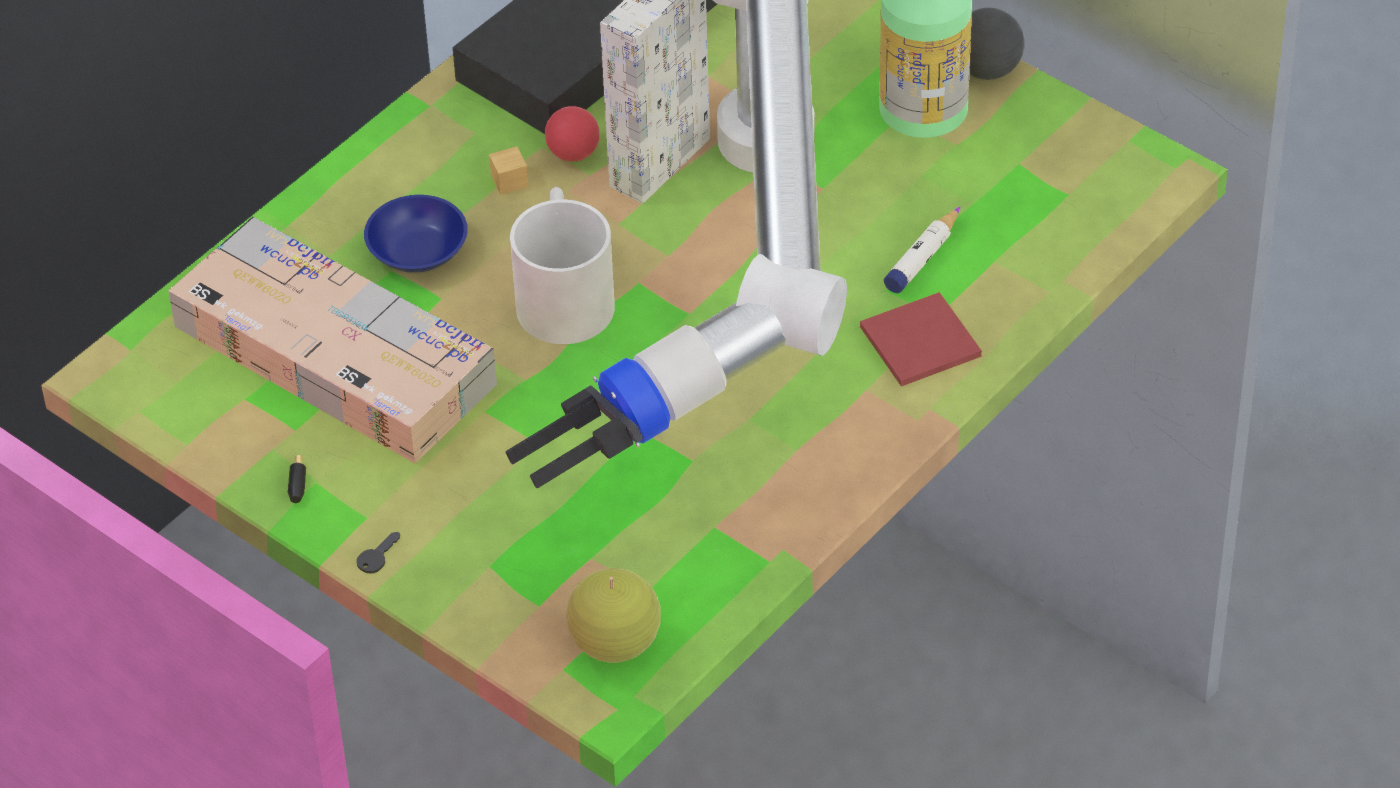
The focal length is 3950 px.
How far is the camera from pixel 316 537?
2833 mm

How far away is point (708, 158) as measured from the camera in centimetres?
308.2

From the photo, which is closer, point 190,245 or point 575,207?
point 575,207

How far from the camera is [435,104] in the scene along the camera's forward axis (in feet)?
10.270

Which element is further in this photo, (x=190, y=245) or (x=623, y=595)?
(x=190, y=245)

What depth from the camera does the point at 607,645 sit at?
8.904ft

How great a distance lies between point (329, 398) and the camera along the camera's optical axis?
289.5cm

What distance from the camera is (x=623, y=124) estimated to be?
2.999 meters

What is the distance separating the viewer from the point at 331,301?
2.932 m

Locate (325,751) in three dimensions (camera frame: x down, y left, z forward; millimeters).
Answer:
(212, 222, 2344)

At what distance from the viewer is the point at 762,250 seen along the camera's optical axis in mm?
2795

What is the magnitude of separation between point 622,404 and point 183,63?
869mm

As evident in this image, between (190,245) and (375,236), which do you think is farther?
(190,245)

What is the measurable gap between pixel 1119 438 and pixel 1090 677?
0.289 m

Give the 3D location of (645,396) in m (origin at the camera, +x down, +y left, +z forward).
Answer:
(0.002, 0.038, 2.740)

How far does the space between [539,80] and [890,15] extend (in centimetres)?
28.4

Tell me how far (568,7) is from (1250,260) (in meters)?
0.585
